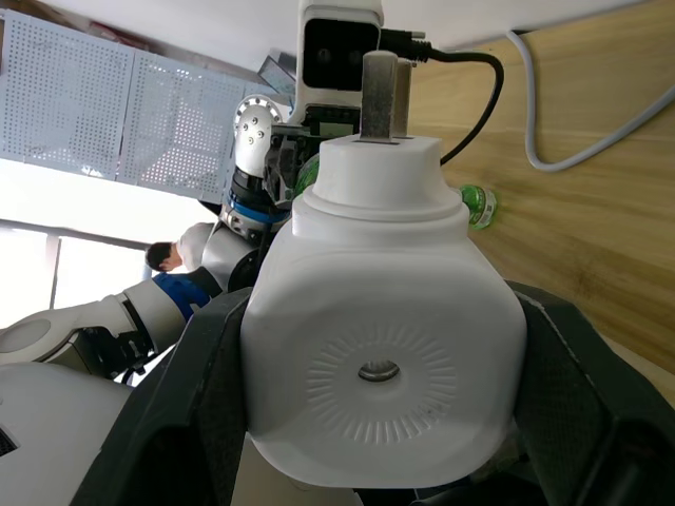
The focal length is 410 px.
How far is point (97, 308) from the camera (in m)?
0.339
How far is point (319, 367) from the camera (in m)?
0.080
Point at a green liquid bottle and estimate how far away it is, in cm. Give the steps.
Position in the image: (479, 199)
Edges: (475, 186), (487, 225)
Span in pixels = √((487 - 475)² + (225 - 186)²) = 41 px
Real span ≈ 4.4 cm
Distance from the camera = focal length × real span / span in pixels = 410 × 4.4 / 41 = 44.0 cm
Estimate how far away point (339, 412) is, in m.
0.086
